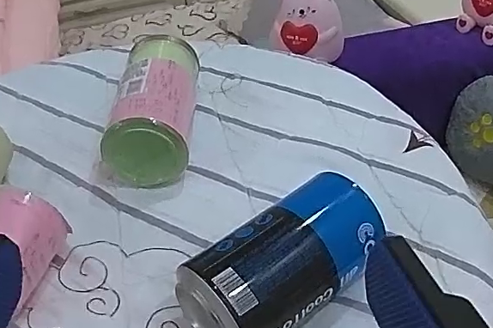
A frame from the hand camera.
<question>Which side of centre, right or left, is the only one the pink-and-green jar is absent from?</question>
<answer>right</answer>
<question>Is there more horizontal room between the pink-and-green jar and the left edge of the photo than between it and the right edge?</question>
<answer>no</answer>
